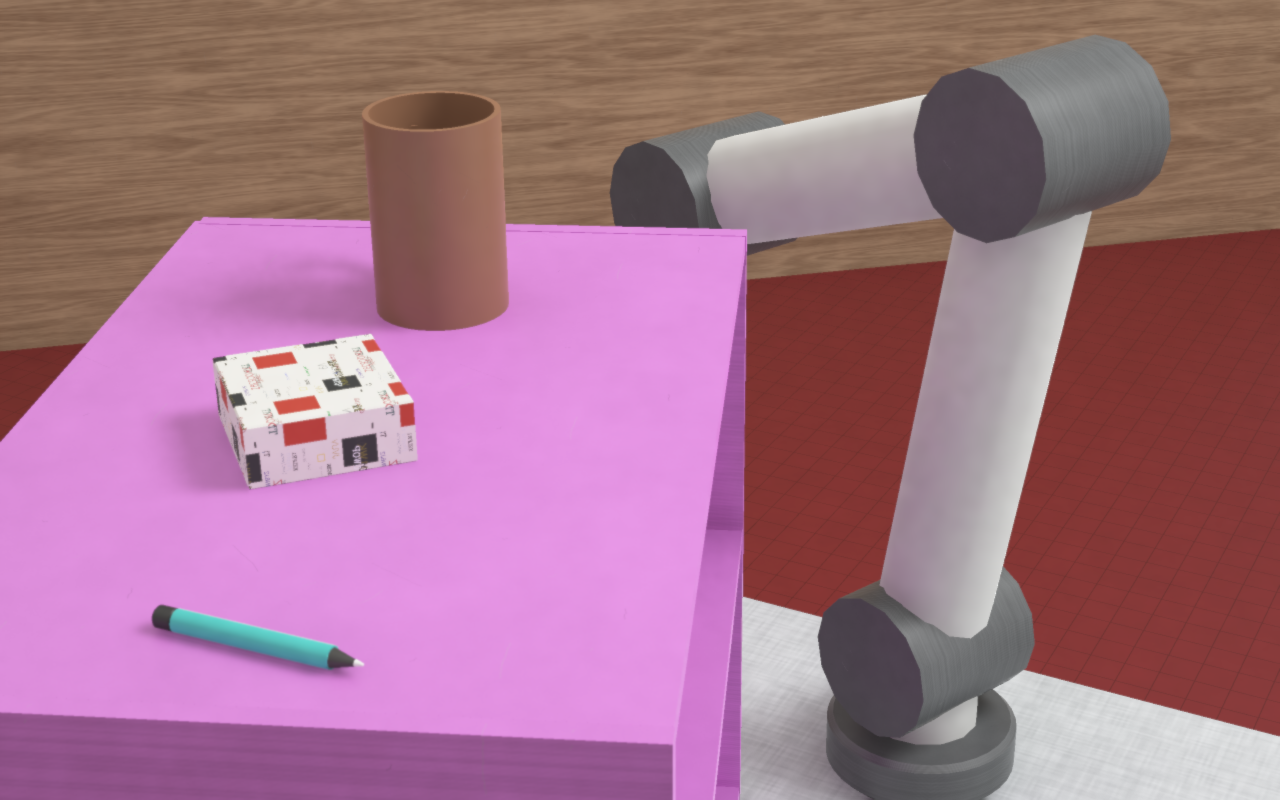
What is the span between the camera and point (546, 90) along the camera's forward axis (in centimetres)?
401.8

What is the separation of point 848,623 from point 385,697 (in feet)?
1.991

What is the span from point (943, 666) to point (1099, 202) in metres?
0.318

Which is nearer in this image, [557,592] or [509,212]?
[557,592]

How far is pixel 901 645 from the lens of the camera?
122.5cm

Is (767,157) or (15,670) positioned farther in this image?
(767,157)

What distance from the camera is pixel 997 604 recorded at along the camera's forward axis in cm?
126.3

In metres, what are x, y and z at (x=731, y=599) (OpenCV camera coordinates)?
(0.052, 0.114, 1.121)

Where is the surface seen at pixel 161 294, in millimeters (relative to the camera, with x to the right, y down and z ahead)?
(-254, -56, 1045)

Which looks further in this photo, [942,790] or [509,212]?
[509,212]

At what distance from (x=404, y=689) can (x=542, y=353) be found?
0.975 ft

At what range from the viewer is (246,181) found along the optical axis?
3.958 metres

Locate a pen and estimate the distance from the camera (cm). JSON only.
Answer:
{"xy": [251, 638], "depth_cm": 72.1}

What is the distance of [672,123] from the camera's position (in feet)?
13.476

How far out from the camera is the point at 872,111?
3.857 feet

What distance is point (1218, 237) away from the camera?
449.4 centimetres

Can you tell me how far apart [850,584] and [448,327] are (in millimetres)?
2188

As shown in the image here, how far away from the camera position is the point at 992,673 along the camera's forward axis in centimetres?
126.5
